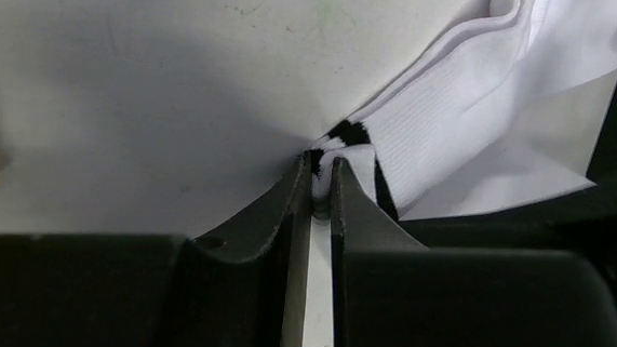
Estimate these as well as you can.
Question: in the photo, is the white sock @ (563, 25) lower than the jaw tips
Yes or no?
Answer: no

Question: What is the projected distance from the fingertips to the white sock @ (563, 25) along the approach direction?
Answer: 3.3 inches

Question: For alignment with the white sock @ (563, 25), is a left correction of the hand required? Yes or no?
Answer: no

